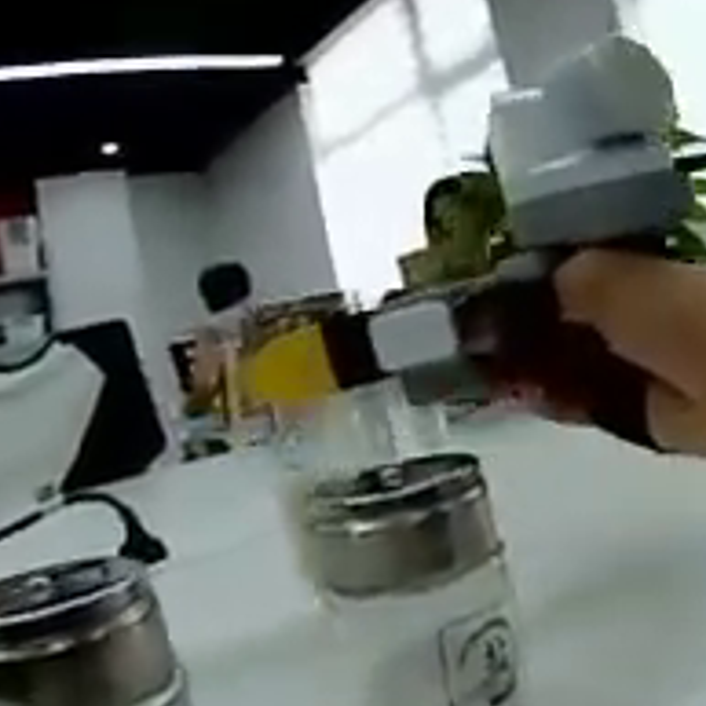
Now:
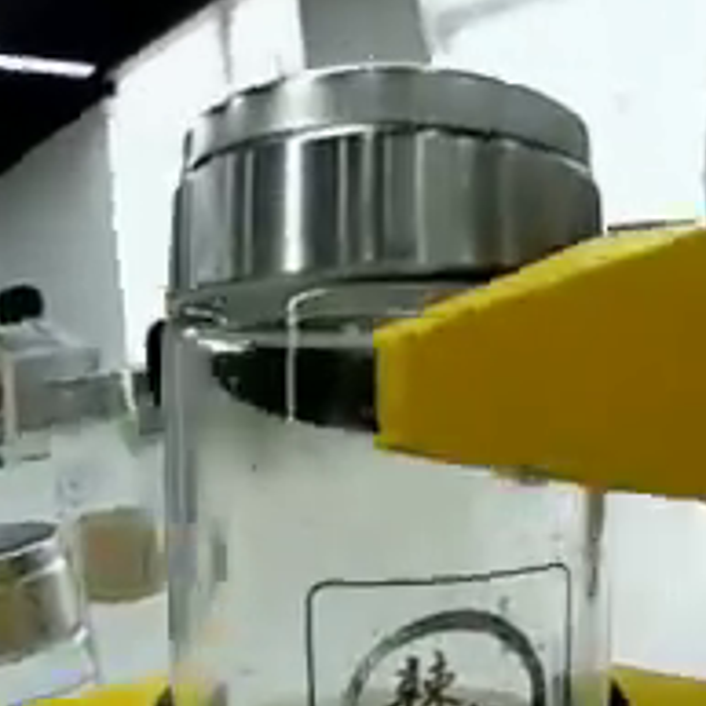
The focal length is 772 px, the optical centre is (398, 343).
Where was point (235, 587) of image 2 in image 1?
moved
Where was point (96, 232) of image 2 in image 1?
[304, 212]
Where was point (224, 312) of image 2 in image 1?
moved
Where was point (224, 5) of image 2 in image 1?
out of view
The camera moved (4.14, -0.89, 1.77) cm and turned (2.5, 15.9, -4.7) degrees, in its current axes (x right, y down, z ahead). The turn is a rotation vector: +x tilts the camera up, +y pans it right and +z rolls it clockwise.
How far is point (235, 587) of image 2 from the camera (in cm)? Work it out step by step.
In image 1: it moved, so can't triangulate
Estimated depth: about 7.7 cm
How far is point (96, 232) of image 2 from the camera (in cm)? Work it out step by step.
In image 1: (304, 212)
Lens distortion: too large to triangulate
Estimated depth: about 439.4 cm
